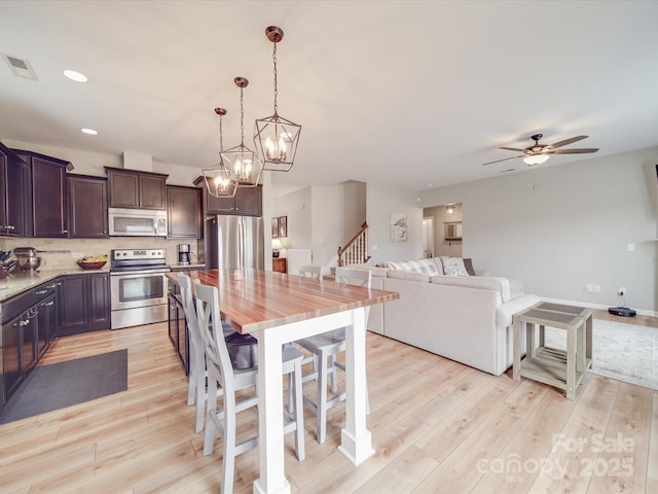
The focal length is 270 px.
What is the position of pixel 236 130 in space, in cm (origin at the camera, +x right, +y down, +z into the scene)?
(-118, -149, 343)

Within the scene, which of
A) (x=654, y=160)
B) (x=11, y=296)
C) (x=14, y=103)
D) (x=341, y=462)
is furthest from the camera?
(x=654, y=160)

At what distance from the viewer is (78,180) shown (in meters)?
3.81

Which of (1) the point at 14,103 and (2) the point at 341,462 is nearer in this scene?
(2) the point at 341,462

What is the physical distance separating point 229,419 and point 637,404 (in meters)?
2.91

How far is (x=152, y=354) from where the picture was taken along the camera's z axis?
3014 millimetres

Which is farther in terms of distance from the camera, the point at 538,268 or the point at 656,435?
the point at 538,268

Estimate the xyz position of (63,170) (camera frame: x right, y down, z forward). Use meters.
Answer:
(-3.63, -1.05, 3.66)

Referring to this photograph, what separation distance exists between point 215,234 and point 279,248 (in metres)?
4.18

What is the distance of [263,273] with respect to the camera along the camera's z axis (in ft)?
9.80

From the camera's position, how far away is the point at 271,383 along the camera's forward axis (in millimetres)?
1221

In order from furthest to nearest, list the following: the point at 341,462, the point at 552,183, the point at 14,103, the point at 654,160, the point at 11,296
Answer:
1. the point at 552,183
2. the point at 654,160
3. the point at 14,103
4. the point at 11,296
5. the point at 341,462

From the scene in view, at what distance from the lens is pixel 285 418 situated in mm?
1660

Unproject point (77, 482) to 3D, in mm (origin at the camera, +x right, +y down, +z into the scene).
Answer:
(-1345, 1257, 1436)

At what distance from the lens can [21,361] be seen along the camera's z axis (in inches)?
90.0

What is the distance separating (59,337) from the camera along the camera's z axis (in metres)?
3.52

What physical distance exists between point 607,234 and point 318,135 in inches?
210

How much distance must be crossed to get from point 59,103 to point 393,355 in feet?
14.2

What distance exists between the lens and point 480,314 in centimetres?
252

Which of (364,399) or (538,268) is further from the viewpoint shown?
(538,268)

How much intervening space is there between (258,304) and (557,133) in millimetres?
4559

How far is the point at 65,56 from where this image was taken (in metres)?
2.03

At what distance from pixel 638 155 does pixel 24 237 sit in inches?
354
